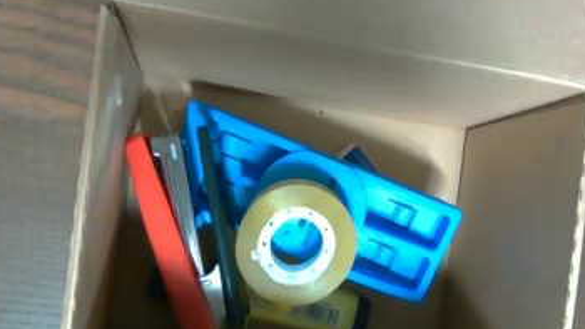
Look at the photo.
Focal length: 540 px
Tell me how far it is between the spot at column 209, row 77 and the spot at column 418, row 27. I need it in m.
0.108 m

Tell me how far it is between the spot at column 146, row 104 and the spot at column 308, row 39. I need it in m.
0.111 m

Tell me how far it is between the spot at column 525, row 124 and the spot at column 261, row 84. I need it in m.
0.128 m

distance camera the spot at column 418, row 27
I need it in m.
0.211 m

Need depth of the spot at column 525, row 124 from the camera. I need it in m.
0.261 m

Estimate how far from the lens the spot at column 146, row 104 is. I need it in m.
0.280 m

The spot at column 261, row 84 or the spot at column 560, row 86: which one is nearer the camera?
The spot at column 560, row 86

